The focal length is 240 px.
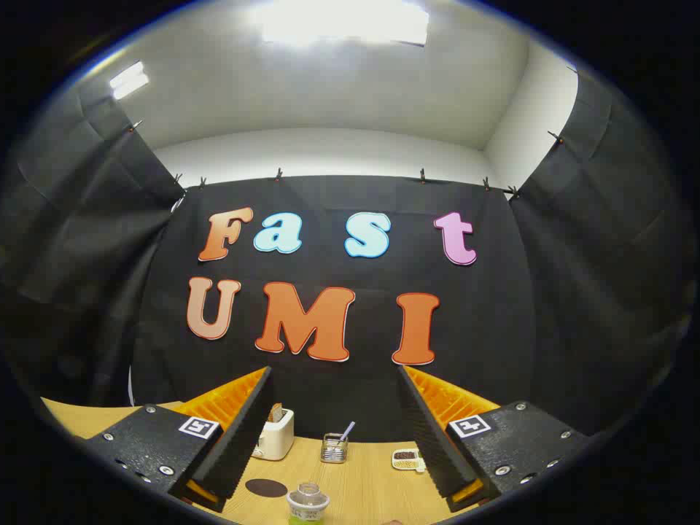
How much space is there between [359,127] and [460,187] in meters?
1.336

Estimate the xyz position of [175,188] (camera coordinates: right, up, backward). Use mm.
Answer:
(-1031, 527, -1082)

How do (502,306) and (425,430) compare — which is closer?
(425,430)

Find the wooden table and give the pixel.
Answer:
(368, 482)

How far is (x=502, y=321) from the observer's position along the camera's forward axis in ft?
2.373

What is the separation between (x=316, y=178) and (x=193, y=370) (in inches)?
42.57

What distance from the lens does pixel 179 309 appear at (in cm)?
78.0

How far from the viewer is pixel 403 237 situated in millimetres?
879

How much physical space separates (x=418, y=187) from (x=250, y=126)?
5.761 ft

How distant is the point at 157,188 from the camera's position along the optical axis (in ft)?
3.071

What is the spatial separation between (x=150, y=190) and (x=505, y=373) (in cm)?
187.3

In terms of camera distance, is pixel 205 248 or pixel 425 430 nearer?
pixel 425 430

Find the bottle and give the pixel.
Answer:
(306, 505)

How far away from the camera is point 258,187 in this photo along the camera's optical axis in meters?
1.056

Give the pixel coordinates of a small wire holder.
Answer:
[335,449]

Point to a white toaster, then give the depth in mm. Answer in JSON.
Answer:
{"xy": [275, 437], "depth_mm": 397}

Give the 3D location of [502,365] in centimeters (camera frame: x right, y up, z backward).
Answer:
(55.3, -41.2, -64.9)

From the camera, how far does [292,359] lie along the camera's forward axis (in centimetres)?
69.2

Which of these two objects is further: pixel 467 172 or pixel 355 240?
pixel 467 172

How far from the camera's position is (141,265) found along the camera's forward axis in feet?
2.710

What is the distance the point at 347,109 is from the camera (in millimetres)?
1618

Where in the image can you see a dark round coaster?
(266,488)
